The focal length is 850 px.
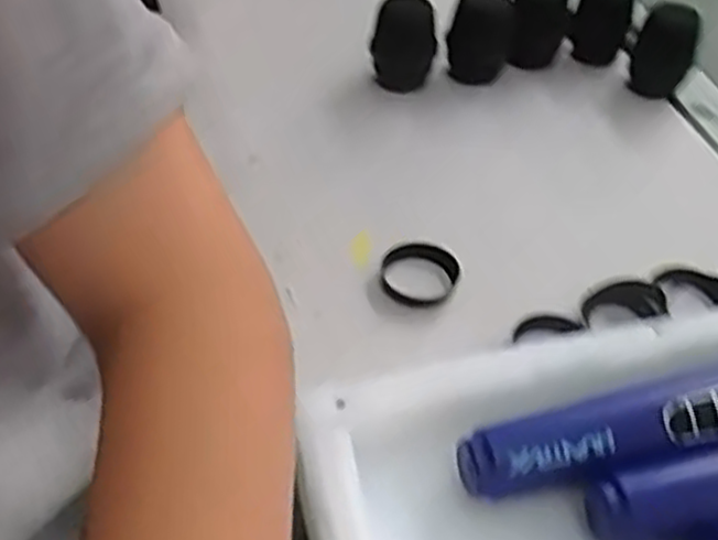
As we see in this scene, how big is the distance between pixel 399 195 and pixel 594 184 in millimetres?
139

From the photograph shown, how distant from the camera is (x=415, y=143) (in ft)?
2.036

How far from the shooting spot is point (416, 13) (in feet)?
2.038

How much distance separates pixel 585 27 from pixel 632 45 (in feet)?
0.137

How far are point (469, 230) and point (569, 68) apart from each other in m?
0.180

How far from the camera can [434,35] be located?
63.2 cm

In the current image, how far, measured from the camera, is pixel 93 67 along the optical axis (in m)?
0.260

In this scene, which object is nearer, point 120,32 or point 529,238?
point 120,32

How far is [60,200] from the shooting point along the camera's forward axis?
0.256m

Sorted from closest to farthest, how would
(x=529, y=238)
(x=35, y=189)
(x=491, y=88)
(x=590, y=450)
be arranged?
(x=35, y=189) < (x=590, y=450) < (x=529, y=238) < (x=491, y=88)

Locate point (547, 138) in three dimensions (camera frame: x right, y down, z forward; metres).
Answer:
(0.139, -0.096, 0.624)

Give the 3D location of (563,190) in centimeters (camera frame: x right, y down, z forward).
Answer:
(14.4, -5.6, 60.0)

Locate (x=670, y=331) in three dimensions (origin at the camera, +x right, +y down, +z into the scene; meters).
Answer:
(0.154, 0.030, 0.417)

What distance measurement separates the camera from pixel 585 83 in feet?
2.153

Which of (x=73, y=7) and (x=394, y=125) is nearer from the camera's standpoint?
(x=73, y=7)

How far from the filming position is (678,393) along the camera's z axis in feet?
1.195

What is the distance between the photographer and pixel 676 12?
2.156ft

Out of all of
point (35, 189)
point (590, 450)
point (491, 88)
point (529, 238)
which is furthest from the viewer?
point (491, 88)

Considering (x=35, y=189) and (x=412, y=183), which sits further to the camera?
(x=412, y=183)

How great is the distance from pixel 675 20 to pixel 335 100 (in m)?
0.269

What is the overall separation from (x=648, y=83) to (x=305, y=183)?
0.275 meters

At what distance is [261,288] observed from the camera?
29.4 centimetres

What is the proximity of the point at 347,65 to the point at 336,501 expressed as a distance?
398 mm
